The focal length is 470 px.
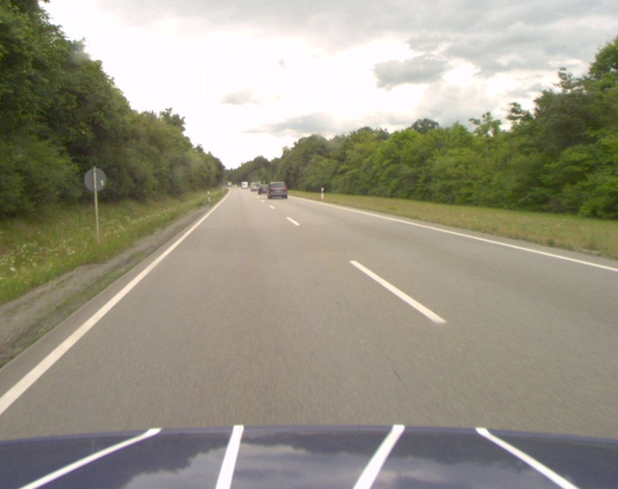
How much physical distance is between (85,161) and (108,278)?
40.2 feet

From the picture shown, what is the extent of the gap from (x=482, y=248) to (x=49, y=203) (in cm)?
1326

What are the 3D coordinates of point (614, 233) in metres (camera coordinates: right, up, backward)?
(10.53, 0.54, -18.70)

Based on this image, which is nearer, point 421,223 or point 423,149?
point 421,223

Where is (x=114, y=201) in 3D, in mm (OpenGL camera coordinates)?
(-11498, 2483, -26165)

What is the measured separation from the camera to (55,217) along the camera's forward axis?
53.0ft

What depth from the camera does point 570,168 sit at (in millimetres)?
26956

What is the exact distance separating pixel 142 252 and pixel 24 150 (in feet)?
18.0

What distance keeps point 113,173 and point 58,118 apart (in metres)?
6.16

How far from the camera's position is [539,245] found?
12.0 m

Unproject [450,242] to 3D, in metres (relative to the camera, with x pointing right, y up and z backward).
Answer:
(3.43, 0.11, -12.77)

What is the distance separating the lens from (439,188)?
142 feet

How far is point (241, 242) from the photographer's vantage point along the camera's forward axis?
43.4 feet

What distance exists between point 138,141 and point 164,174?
1044cm

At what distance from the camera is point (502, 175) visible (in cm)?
3624

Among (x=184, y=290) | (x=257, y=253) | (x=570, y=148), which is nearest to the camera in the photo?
(x=184, y=290)

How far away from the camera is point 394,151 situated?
61114 mm

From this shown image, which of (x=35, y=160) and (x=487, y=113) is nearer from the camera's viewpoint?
(x=35, y=160)

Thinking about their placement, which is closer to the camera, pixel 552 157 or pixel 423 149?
pixel 552 157

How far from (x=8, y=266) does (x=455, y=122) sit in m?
50.8

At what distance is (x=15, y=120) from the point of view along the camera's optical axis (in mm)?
13270

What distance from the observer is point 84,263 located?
994cm

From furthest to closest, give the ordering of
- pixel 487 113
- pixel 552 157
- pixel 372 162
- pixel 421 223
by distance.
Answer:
pixel 372 162
pixel 487 113
pixel 552 157
pixel 421 223
